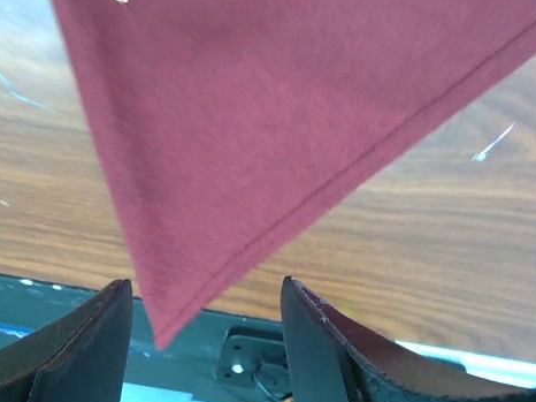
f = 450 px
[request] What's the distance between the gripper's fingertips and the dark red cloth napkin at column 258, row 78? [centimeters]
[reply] approx. 12.8 cm
